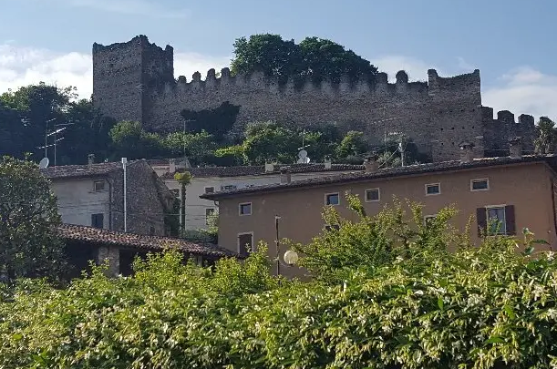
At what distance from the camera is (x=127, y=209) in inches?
1636

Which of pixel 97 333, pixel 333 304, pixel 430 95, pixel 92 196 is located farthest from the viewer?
pixel 430 95

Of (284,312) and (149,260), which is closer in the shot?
(284,312)

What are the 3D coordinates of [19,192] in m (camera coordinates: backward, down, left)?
(-27.32, 0.24, 7.49)

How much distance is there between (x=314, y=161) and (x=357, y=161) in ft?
12.1

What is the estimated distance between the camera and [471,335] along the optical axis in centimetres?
807

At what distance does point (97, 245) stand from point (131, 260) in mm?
1089

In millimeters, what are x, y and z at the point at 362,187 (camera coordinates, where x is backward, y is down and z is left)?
(-34400, 96, -3011)

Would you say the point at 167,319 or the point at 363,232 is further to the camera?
the point at 363,232

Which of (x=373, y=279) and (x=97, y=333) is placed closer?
(x=373, y=279)

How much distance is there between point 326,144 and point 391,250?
52626 mm

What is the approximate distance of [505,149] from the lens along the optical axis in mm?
73252

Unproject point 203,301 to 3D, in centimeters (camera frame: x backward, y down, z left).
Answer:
(-1095, 134, 86)

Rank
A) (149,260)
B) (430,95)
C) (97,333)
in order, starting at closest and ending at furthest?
(97,333)
(149,260)
(430,95)

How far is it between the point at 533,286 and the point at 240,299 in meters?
3.95

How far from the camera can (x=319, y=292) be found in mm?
9693

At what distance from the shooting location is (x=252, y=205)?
3610 centimetres

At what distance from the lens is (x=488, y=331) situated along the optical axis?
26.0 ft

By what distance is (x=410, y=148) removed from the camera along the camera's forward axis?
244ft

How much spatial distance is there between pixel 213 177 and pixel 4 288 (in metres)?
37.8

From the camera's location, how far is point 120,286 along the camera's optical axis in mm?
13055

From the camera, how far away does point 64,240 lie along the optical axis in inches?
1050

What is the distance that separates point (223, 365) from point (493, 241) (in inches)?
302
